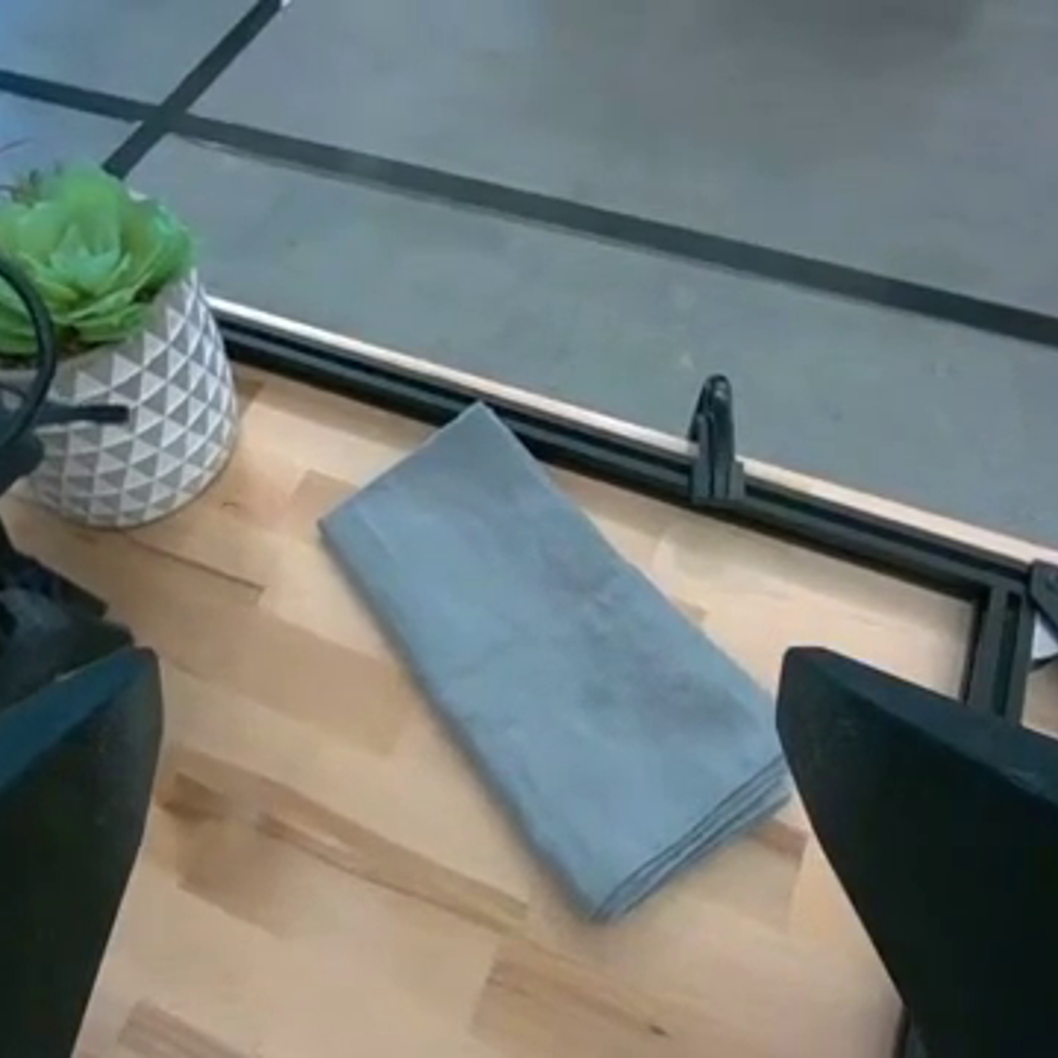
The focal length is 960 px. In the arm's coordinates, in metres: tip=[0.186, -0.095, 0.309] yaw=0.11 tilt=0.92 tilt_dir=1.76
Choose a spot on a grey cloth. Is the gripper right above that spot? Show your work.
Grey cloth: at (609, 718)
Going straight down, the gripper lands at: (519, 1002)
Gap right in the picture ≈ 0.048 m
Gap up in the picture ≈ 0.116 m
Picture right, in the arm's axes = (cos(yaw), sin(yaw)) = (cos(0.11), sin(0.11)) = (0.994, 0.110)
Picture up, in the arm's axes = (-sin(yaw), cos(yaw)) = (-0.110, 0.994)
Move = gap right × picture right + gap up × picture up = 0.048 × (0.994, 0.110) + 0.116 × (-0.110, 0.994) = (0.035, 0.121) m
Target = tip + move = (0.186, -0.095) + (0.035, 0.121) = (0.221, 0.026) m
Distance to move = √(0.035² + 0.121²) = 0.126 m
Lined up (within 0.02 m)? 0.126 ≥ 0.02, so no
